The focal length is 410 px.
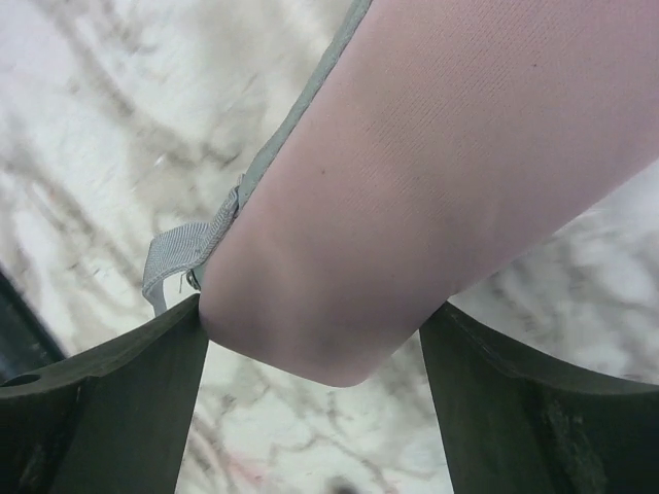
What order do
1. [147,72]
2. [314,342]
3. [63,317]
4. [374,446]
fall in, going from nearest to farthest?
[314,342] → [147,72] → [374,446] → [63,317]

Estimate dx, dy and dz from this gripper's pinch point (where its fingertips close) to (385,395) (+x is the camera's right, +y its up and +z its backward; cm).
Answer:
(3.2, -5.3, -5.0)

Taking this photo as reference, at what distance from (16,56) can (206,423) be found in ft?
0.75

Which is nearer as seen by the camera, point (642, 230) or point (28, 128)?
point (642, 230)

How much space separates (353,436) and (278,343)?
0.414 feet

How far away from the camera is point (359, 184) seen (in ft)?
0.30

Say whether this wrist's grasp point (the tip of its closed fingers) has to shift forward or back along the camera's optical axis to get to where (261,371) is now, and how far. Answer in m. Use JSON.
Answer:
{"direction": "forward", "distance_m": 0.074}

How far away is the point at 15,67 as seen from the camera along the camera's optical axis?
18.8cm

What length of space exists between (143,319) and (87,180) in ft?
0.28

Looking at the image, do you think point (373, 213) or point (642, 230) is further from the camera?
point (642, 230)

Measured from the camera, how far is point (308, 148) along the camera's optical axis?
9.3 cm

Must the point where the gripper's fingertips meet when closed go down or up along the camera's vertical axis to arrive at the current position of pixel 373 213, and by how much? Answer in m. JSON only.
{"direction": "up", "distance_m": 0.028}

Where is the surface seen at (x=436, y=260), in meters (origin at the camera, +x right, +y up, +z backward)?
(0.026, -0.003, -0.101)

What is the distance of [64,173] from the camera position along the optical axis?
208 millimetres

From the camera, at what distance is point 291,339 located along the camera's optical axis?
0.12m

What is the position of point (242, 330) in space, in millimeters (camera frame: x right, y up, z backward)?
(-27, -25, -122)

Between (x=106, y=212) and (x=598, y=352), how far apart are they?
0.23 metres

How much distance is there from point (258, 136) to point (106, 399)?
111 millimetres

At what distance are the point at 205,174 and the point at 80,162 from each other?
74 mm

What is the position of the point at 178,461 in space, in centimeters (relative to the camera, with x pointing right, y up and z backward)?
(-4.5, -6.2, -11.7)

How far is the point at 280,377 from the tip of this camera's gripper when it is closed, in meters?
0.09

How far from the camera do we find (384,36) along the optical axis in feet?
0.26

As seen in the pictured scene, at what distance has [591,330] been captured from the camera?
5.86 inches

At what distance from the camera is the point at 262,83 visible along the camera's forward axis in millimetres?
151

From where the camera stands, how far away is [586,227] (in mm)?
134

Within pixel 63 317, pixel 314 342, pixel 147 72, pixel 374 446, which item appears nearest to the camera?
pixel 314 342

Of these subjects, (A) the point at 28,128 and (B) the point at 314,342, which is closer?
(B) the point at 314,342
